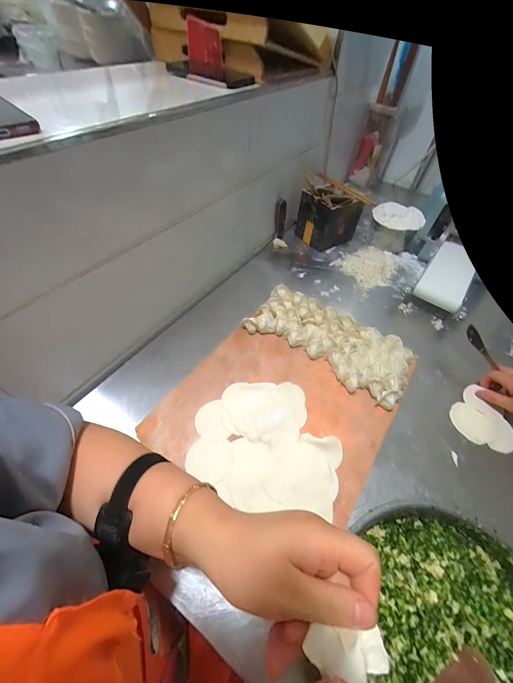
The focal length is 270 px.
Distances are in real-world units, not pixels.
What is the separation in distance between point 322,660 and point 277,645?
3.0 cm

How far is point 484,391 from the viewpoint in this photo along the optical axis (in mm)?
533

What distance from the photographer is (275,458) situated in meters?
0.44

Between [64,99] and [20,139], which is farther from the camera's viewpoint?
[64,99]

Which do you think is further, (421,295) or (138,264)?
(421,295)

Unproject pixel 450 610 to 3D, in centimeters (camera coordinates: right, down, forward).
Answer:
(22.3, 31.0, 30.9)

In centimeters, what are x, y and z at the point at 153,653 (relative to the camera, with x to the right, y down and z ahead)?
(-11.8, 36.1, 31.0)

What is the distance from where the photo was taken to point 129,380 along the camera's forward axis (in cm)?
52.5

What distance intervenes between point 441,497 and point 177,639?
45.0cm

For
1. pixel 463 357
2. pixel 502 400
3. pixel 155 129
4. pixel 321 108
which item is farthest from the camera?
pixel 321 108

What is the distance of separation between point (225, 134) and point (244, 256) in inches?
10.62

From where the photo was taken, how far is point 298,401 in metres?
0.50

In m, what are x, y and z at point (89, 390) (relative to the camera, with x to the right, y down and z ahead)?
(-0.316, 0.093, 0.507)

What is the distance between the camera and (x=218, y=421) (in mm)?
475

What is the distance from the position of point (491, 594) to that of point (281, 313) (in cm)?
51.2

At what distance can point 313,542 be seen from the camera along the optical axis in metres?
0.19

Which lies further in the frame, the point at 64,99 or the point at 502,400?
the point at 502,400

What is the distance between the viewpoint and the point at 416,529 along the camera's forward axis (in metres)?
0.36

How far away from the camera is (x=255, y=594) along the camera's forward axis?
17.5cm

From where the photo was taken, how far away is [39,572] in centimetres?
16.1

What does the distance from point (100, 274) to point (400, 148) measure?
123.1cm

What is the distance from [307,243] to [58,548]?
2.784 ft

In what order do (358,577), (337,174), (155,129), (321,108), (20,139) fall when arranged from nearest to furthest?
(358,577)
(20,139)
(155,129)
(321,108)
(337,174)
